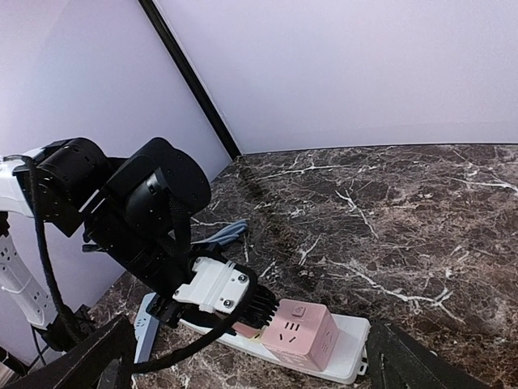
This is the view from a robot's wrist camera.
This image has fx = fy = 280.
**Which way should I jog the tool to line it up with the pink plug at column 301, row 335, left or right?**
right

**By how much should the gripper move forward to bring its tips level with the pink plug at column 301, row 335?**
0.103 metres

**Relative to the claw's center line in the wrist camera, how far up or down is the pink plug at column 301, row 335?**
0.146 metres down

